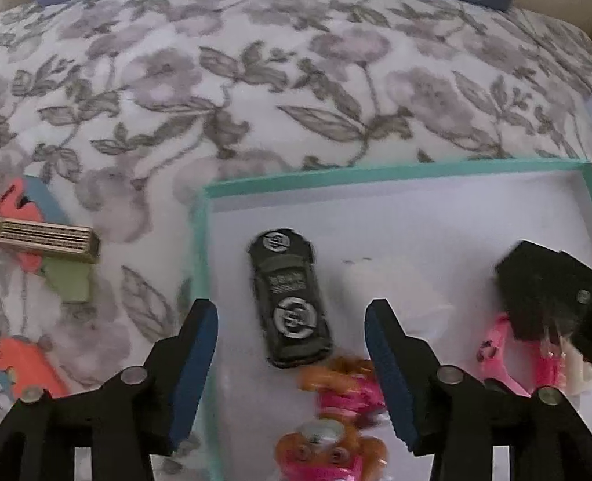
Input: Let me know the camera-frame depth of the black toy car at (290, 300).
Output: 6.5 inches
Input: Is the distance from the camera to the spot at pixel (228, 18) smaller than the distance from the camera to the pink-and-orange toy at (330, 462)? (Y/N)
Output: N
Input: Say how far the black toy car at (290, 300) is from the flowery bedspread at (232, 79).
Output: 6.9 inches
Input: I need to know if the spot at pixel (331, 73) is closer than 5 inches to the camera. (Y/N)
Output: N
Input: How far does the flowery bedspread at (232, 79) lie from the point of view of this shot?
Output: 9.7 inches
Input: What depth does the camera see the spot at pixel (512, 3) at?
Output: 12.9 inches
